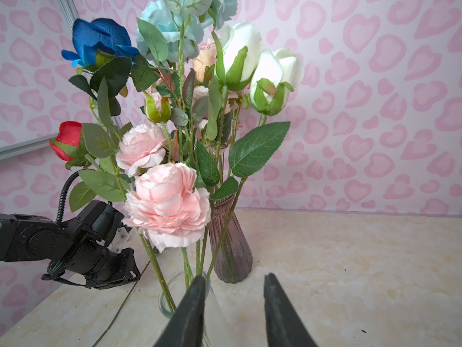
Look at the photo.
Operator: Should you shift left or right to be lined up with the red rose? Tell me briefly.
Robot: My answer: left.
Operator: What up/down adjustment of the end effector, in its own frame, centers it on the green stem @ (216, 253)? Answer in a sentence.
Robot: The gripper should go 10 centimetres down.
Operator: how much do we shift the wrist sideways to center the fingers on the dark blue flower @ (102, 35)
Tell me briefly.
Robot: Close to 13 centimetres left.
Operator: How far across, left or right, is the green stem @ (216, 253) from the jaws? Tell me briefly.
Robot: 2 centimetres left or so.
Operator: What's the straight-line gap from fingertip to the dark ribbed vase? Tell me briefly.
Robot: 38 centimetres in a straight line.
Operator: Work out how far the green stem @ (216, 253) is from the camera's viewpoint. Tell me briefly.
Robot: Estimated at 24 centimetres.
